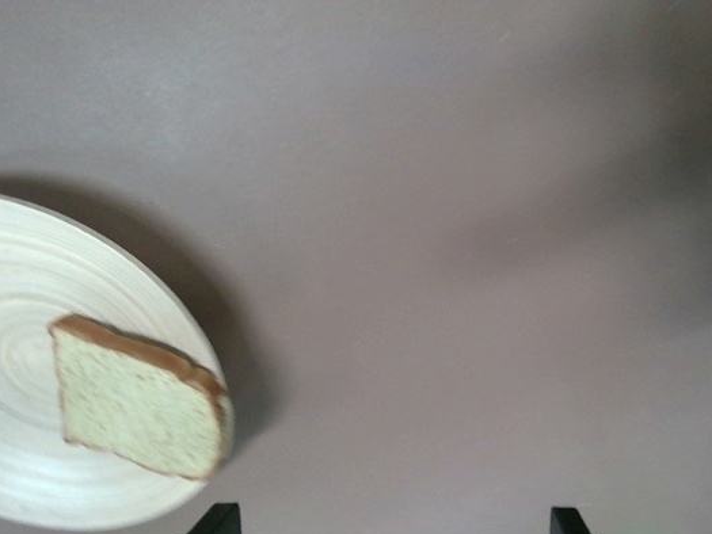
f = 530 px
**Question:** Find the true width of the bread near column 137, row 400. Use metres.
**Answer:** 0.142 m.

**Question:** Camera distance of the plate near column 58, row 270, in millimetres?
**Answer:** 365 mm.

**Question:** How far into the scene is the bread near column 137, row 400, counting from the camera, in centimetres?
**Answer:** 40.3 cm.

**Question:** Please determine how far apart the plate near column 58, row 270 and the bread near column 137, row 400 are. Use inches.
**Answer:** 4.3 in.

